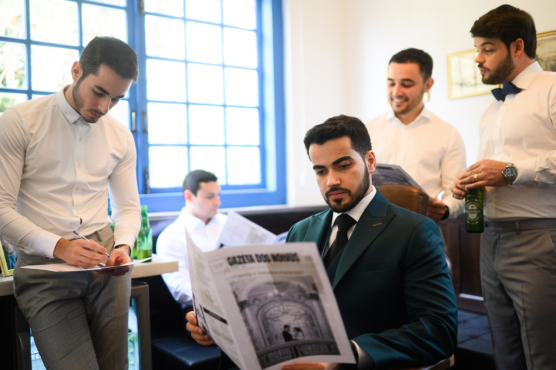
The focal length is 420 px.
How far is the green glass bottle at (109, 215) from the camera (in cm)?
242.4
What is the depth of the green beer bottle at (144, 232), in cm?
229.3
